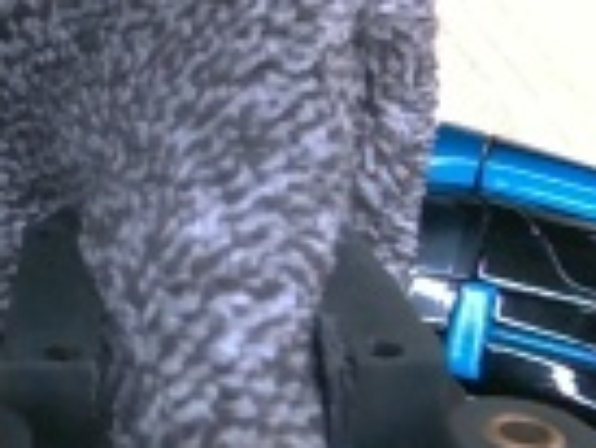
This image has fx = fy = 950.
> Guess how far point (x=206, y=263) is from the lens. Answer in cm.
7.1 cm.
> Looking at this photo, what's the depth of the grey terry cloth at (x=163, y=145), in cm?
7.5 cm.
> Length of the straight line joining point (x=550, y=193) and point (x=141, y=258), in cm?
7.6 cm.
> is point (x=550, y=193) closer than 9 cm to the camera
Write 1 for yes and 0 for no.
0
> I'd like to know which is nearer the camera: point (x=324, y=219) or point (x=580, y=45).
Point (x=324, y=219).
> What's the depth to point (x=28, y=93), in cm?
8.1 cm.
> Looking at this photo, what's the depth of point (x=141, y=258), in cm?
7.2 cm.
